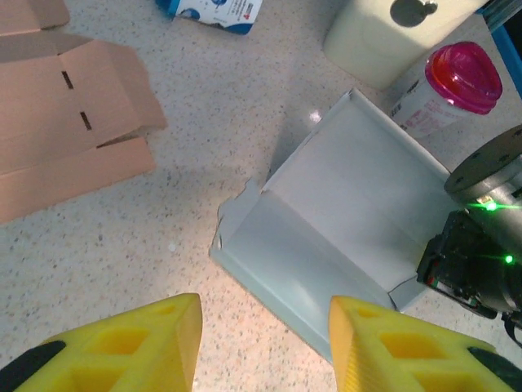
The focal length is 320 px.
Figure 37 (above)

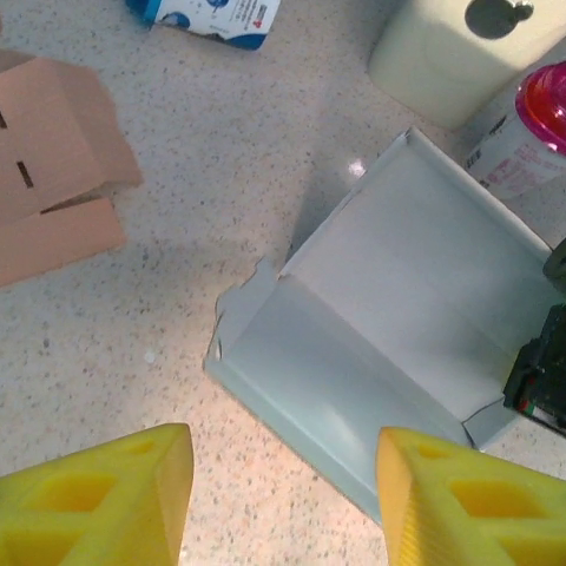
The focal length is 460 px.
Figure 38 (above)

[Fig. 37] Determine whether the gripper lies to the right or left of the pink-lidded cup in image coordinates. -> Left
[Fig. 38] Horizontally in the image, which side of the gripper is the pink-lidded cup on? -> Right
